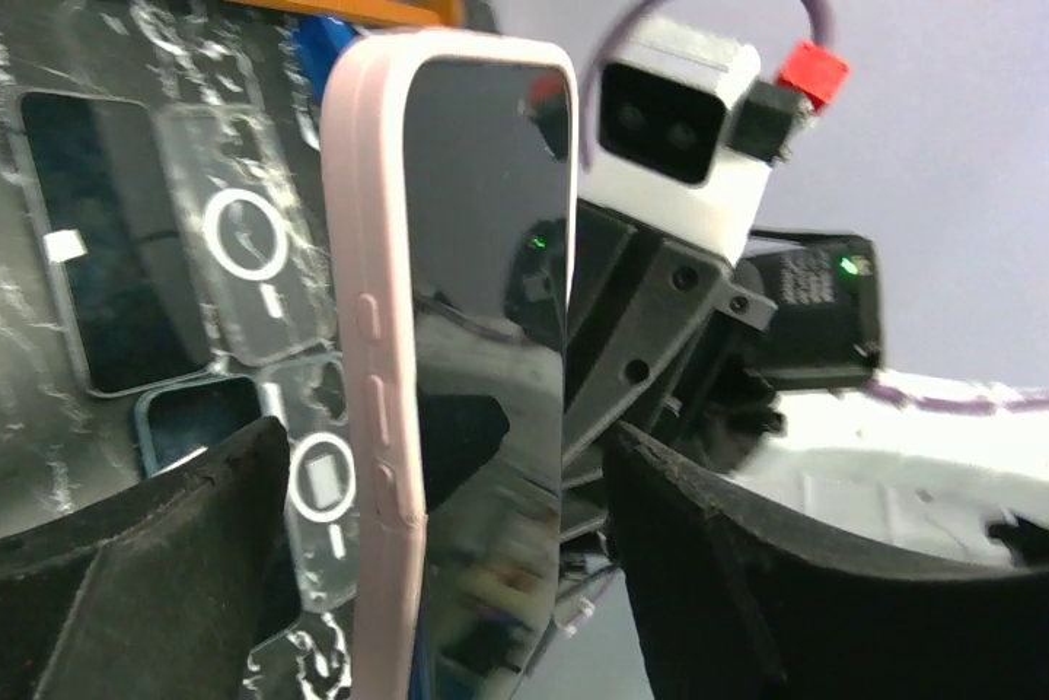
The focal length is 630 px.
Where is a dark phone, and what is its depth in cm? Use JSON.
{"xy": [123, 269], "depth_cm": 31.1}
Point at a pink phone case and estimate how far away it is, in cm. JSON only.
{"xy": [367, 266], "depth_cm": 8.6}
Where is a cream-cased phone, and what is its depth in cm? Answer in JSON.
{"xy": [394, 584], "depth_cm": 10.1}
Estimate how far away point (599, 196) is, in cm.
21.1
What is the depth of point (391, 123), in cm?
7.8
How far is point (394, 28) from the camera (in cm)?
50.6
